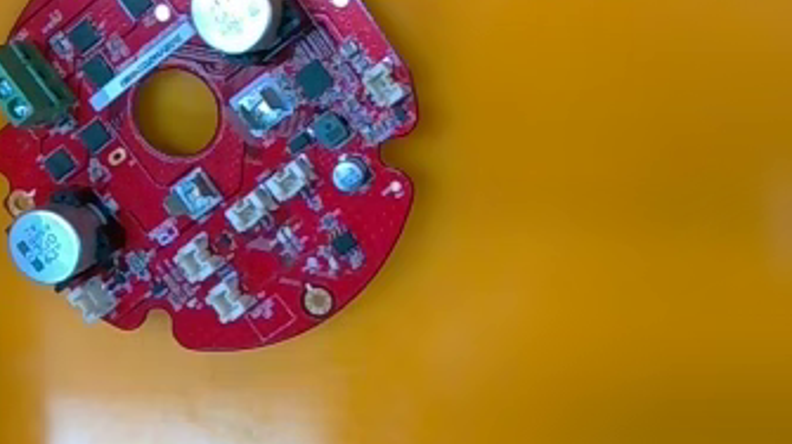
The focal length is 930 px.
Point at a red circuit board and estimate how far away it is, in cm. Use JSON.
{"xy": [308, 258], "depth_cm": 20.4}
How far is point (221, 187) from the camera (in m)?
0.199
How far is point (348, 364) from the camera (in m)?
0.230
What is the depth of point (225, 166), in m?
0.198
